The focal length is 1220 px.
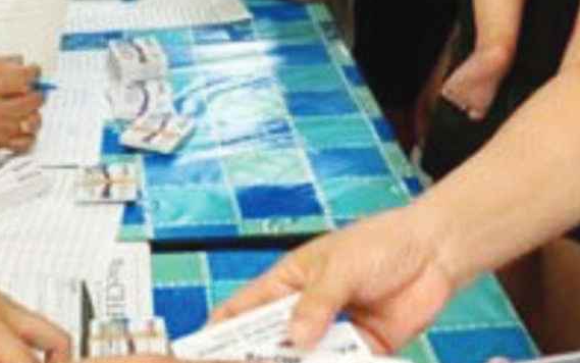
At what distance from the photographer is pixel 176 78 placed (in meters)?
1.60

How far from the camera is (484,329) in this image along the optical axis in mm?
1132

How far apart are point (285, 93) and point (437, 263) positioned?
2.00 feet

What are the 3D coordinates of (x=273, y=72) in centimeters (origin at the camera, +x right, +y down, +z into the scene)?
(-2, -14, 162)

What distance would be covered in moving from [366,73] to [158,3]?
29.5 inches

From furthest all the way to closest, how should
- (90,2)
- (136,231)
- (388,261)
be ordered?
(90,2) > (136,231) > (388,261)

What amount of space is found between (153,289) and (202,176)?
23cm

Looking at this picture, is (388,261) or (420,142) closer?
(388,261)

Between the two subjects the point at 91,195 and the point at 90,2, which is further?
the point at 90,2

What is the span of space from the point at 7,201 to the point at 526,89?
653 millimetres

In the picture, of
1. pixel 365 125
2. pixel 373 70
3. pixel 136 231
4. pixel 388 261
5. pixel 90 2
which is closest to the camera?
pixel 388 261

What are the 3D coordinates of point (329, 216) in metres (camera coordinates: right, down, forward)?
(0.04, 0.04, 1.30)

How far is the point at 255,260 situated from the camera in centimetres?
123

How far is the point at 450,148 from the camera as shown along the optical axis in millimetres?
1633

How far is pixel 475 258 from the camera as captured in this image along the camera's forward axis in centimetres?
101

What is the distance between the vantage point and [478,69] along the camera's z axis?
59.4 inches

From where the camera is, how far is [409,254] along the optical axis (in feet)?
3.20

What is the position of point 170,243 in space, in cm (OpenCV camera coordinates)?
(-12, 6, 125)

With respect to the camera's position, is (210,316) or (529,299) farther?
(529,299)

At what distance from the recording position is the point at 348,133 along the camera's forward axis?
1.47 metres

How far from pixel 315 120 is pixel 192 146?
6.3 inches

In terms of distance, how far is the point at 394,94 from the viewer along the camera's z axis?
2.45 metres

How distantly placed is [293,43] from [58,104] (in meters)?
0.36
